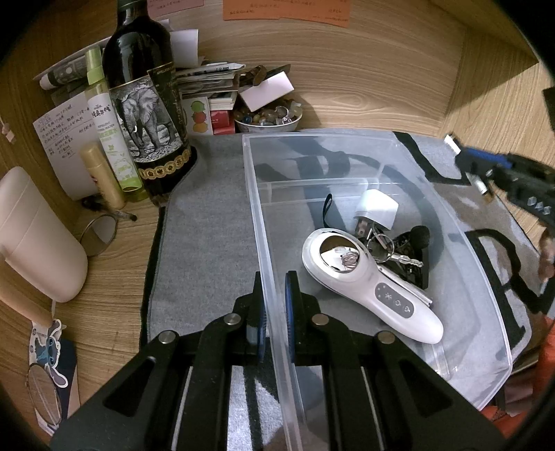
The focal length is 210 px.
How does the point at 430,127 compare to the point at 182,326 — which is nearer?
the point at 182,326

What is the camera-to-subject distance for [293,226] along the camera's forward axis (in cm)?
21.1

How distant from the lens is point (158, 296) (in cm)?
16.0

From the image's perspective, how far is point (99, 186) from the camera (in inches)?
7.88

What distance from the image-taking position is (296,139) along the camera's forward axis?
183 millimetres

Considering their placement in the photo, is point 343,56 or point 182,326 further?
point 343,56

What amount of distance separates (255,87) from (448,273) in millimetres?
337

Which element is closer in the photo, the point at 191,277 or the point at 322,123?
the point at 191,277

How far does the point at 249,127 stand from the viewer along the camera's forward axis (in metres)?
0.274

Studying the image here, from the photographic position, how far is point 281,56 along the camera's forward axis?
27.3cm

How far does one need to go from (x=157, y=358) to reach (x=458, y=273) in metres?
0.281

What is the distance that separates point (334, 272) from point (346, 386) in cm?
10.0

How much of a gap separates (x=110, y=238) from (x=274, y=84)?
0.982 feet

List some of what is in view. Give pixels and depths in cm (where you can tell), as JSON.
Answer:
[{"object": "clear plastic bin", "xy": [256, 194]}, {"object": "pink container", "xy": [37, 236]}, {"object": "gold tube", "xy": [102, 177], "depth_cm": 19.3}, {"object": "white charger plug", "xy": [376, 207], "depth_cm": 17.9}, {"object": "grey mat", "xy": [205, 243], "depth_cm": 19.6}, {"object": "green spray bottle", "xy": [107, 128], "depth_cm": 16.0}]

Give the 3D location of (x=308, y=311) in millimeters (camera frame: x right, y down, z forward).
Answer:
(13, 37, 86)

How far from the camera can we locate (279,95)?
0.263m

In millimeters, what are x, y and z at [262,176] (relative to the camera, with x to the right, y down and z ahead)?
(-17, -48, 210)

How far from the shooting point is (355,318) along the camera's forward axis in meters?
0.156
